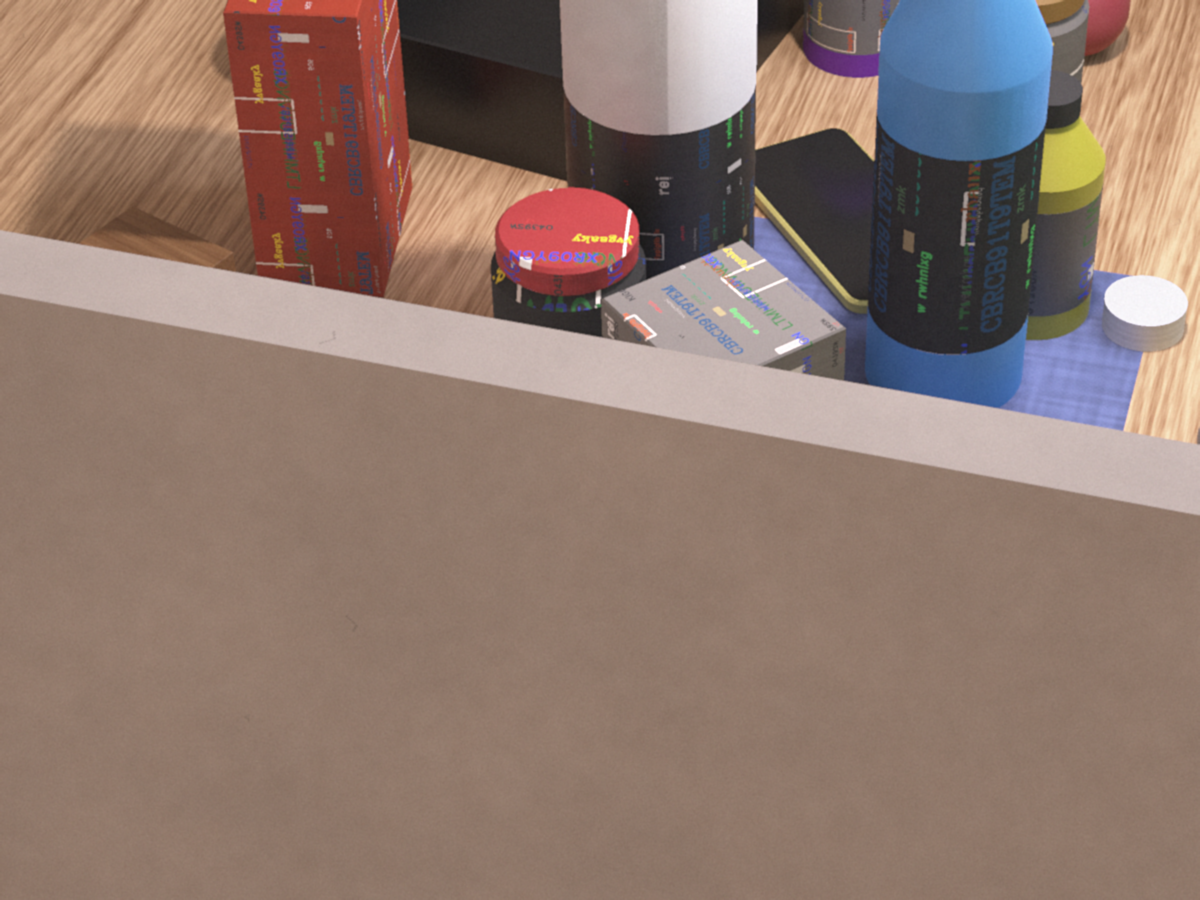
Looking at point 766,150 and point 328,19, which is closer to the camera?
point 328,19

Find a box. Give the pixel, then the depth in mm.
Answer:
(322, 137), 1361 mm

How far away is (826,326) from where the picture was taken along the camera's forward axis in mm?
1064

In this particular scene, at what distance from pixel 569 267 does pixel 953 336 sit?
0.663 feet

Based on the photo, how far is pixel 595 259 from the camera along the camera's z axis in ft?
3.990

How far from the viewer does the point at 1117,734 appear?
1.859 ft

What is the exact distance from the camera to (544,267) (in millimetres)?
1213

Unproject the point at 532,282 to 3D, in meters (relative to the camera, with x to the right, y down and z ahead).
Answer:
(-0.029, -0.072, 1.219)

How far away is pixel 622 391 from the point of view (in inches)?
21.86

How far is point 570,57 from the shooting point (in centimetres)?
125.7

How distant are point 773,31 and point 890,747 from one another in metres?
1.031

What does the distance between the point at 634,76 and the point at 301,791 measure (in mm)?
630

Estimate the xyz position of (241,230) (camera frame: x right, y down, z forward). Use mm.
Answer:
(-187, -114, 1470)

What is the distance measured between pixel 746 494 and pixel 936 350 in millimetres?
770

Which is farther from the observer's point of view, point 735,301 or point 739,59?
point 739,59

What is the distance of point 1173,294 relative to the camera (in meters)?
1.382

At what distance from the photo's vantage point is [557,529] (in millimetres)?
578
